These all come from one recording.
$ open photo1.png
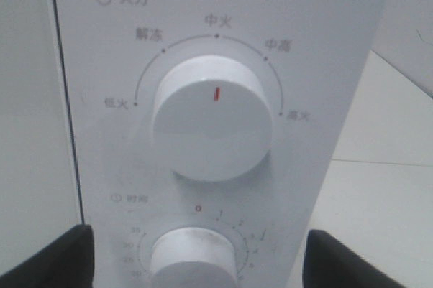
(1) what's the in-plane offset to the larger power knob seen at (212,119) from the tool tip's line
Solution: right: 0.1 inches, up: 1.8 inches
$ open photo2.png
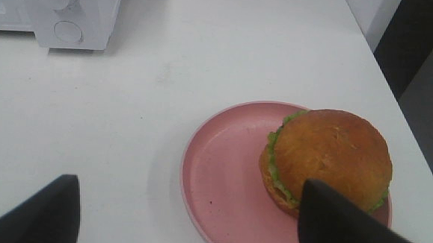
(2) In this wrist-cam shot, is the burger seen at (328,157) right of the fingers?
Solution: yes
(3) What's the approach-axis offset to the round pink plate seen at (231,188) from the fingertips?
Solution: roughly 9.0 inches
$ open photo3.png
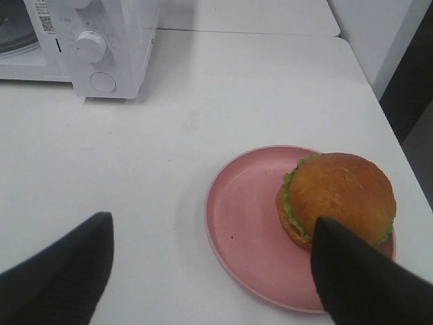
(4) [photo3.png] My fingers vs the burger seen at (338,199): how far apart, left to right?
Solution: right: 4.6 inches
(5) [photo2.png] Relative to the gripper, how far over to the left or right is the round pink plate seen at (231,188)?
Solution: right: 1.7 inches
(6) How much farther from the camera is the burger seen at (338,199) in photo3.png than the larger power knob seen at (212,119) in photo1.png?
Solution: 8.2 inches
